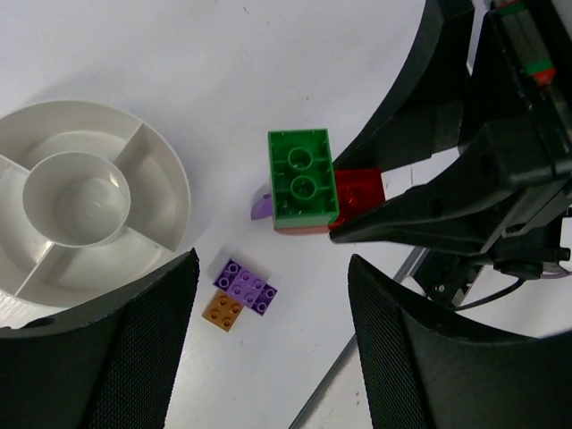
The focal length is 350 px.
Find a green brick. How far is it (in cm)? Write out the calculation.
Position in the image: (302, 174)
Edges: (271, 182), (335, 178)
Apparent size = sqrt((335 - 271)**2 + (182 - 178)**2) = 64 px
Real size ~ 3.2 cm
Distance from the camera = focal length * real size / apparent size = 350 * 3.2 / 64 = 17.5 cm
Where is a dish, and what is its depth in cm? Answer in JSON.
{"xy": [159, 170], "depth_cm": 33.0}
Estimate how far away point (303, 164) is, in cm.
18.7
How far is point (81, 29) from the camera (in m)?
0.334
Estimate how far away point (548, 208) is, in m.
0.131
